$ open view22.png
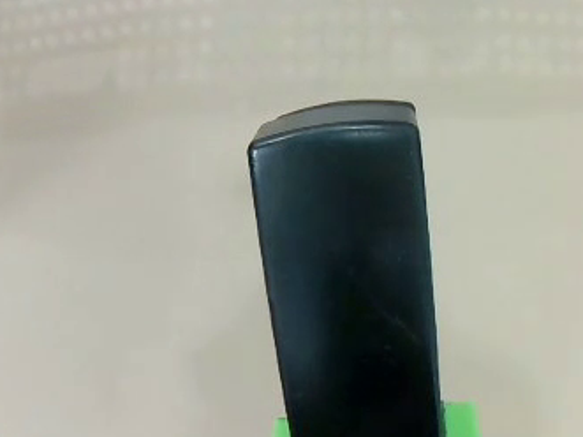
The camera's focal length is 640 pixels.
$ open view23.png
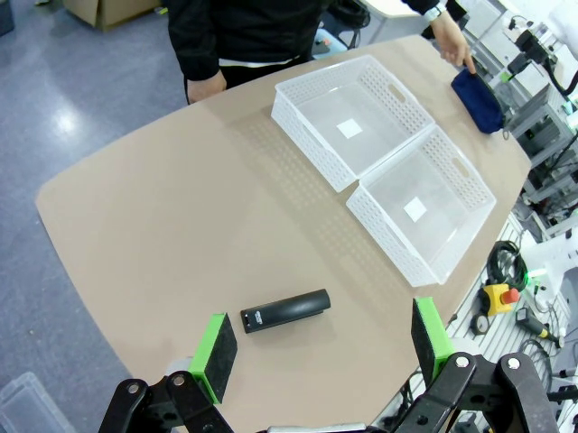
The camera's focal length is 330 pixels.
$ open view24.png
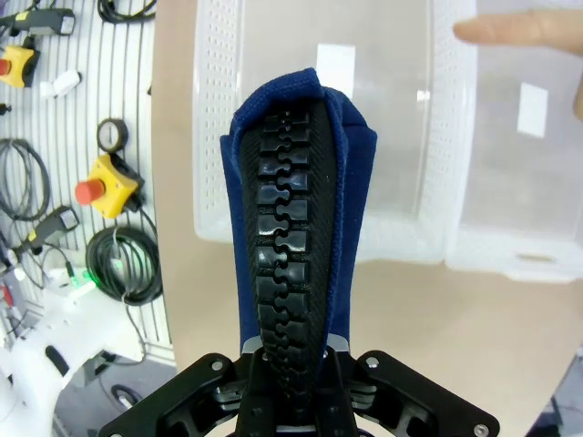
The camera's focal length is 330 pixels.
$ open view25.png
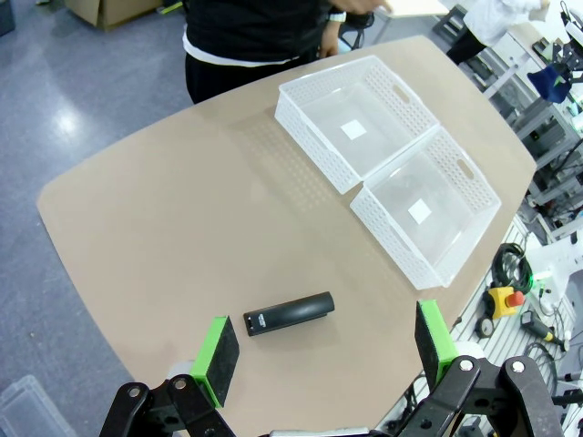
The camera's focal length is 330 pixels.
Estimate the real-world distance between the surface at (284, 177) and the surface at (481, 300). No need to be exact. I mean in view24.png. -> 0.35 m
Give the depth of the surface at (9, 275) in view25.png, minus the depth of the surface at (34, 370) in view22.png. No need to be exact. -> 0.65 m
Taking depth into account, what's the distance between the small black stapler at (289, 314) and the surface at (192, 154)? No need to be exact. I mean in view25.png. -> 0.29 m
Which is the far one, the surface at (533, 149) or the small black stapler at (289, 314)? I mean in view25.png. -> the surface at (533, 149)
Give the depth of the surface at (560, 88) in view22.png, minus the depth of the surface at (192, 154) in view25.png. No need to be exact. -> -0.17 m
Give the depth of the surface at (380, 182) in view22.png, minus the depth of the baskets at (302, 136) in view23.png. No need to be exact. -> -0.45 m
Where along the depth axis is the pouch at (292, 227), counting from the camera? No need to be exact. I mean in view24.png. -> 0.08 m
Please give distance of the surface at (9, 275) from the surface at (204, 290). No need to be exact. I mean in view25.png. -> 1.25 m
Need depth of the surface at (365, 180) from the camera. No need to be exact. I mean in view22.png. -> 0.10 m
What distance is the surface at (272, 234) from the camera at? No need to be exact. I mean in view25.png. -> 0.50 m
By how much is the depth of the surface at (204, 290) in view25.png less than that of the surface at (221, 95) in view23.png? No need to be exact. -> 0.14 m
